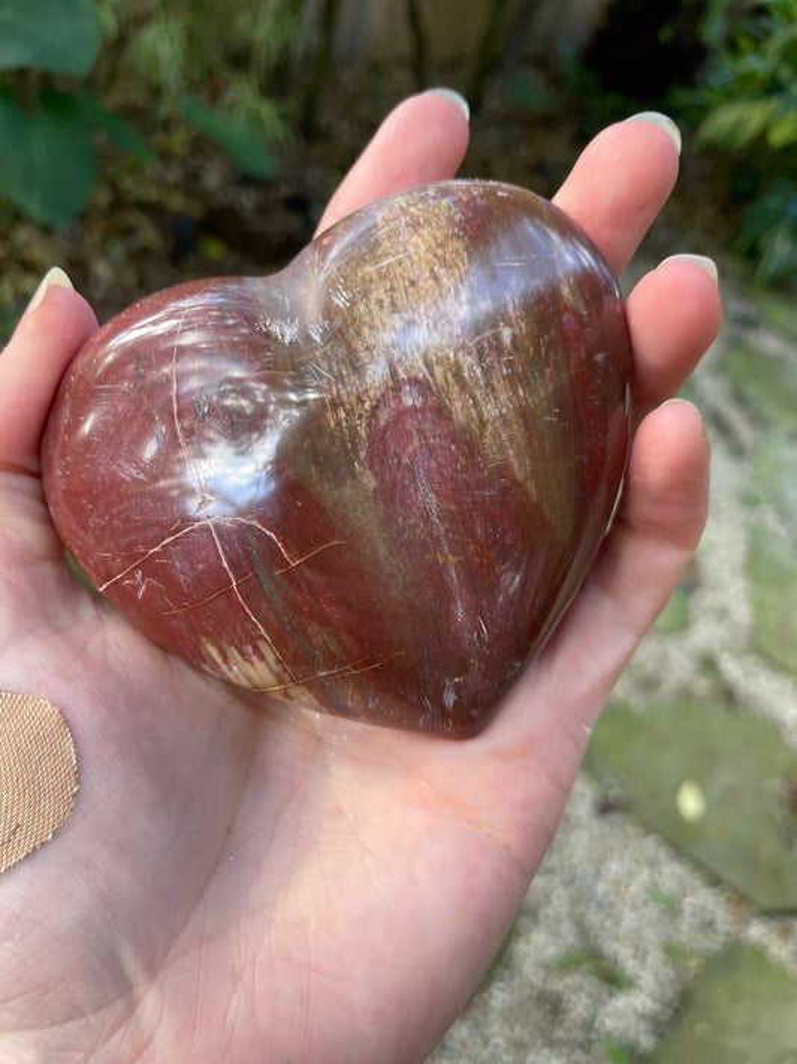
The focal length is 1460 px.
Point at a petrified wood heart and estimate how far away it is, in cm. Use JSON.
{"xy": [358, 455], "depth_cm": 22.3}
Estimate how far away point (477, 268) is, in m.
0.222
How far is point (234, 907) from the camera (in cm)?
22.9
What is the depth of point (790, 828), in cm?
31.7
